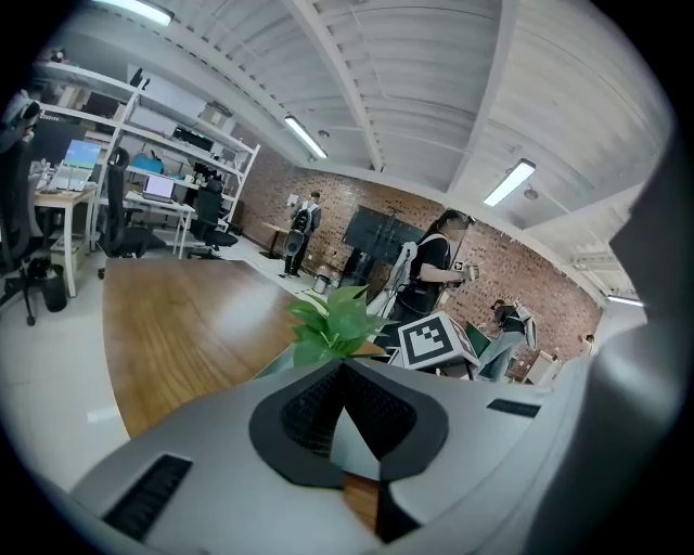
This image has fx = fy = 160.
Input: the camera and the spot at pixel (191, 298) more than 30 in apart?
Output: Nope.
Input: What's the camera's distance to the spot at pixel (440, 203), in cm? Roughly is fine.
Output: 286 cm.
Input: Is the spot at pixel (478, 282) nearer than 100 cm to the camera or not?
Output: Nope.
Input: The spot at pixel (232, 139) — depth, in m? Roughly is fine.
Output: 1.77 m.
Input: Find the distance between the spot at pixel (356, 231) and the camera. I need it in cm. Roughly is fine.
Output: 264 cm.
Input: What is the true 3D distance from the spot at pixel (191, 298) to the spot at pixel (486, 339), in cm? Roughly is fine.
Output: 338 cm.
